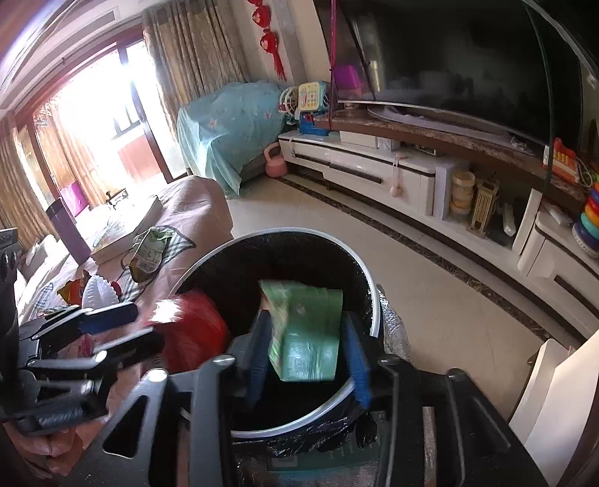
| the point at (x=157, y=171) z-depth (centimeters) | 287 |
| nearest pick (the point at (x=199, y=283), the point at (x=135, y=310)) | point at (x=135, y=310) |
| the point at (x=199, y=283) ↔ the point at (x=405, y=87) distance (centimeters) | 108 |
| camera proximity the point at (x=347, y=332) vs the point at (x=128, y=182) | point at (x=347, y=332) |
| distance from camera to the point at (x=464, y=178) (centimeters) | 64 |
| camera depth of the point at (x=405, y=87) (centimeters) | 74 |
